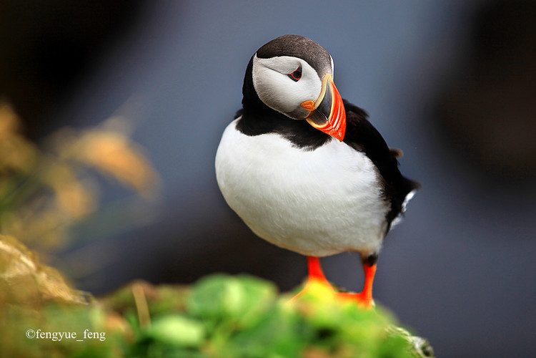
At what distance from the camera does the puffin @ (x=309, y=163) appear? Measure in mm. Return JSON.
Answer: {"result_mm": 580}
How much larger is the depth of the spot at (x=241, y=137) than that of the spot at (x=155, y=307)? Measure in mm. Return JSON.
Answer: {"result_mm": 120}
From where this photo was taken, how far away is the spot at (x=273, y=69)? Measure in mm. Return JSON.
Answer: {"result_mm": 544}
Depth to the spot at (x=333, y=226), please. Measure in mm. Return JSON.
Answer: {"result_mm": 611}
